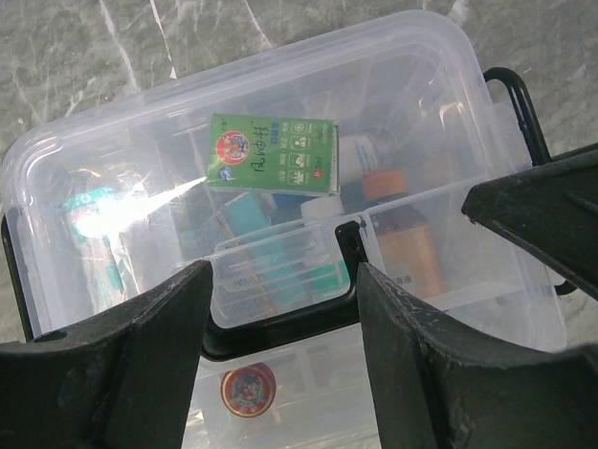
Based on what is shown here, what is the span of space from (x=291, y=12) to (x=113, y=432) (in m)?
0.31

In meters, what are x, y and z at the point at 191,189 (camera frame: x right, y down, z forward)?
(-0.047, -0.016, 0.166)

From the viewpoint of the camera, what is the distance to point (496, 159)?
0.16 meters

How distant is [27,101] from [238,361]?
294 mm

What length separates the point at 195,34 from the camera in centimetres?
30.1

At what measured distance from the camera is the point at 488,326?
0.496ft

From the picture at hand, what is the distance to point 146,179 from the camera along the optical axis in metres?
0.17

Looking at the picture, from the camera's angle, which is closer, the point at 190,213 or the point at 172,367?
the point at 172,367

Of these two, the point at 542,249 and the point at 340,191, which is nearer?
the point at 542,249

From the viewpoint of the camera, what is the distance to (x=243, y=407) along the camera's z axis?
164mm

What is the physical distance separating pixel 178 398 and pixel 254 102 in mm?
121

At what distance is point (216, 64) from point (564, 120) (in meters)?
0.27

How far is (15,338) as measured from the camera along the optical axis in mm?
296

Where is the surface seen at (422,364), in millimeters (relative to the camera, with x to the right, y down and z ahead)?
(24, 27, 73)

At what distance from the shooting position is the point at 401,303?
99mm

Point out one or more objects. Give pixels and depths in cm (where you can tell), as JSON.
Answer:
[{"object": "green box", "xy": [273, 168], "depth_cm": 16.5}, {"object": "red round tin", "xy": [248, 390], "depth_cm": 16.5}, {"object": "black handle", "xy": [282, 331], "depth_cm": 15.2}, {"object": "orange-capped bottle", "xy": [402, 235]}]

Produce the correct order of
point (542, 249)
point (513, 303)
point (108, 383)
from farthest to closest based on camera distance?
point (513, 303) > point (542, 249) > point (108, 383)

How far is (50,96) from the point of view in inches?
12.01
